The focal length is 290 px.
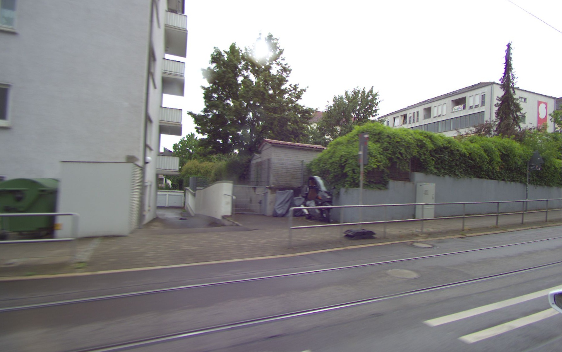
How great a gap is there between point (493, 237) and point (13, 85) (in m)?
15.0

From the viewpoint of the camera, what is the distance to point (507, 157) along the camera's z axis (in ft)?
50.5

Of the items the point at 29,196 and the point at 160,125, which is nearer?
the point at 29,196

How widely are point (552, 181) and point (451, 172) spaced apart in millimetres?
11186

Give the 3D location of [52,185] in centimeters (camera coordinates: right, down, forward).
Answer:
(-603, 18, 755)

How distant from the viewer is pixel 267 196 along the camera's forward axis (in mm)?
13541

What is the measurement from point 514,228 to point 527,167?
942 centimetres

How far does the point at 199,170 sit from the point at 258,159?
36477 mm

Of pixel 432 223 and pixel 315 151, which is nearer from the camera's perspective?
pixel 432 223

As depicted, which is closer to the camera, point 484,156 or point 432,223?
point 432,223

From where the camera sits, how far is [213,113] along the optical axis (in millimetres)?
21320

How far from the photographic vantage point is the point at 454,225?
32.0ft

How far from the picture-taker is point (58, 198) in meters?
6.99

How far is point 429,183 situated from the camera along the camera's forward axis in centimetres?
1196

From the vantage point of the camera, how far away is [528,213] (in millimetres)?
13716

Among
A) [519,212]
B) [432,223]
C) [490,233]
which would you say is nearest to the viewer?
[490,233]

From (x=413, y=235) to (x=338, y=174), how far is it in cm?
441

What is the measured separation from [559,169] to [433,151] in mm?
13168

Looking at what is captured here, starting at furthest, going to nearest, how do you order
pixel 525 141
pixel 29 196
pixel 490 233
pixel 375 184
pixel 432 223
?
1. pixel 525 141
2. pixel 375 184
3. pixel 432 223
4. pixel 490 233
5. pixel 29 196

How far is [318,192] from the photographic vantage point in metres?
11.0

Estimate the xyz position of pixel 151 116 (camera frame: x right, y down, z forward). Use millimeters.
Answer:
(-6305, -2858, 13799)

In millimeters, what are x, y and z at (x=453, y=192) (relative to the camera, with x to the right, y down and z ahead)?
(7877, 651, 13354)

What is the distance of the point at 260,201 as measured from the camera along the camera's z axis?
14119 mm
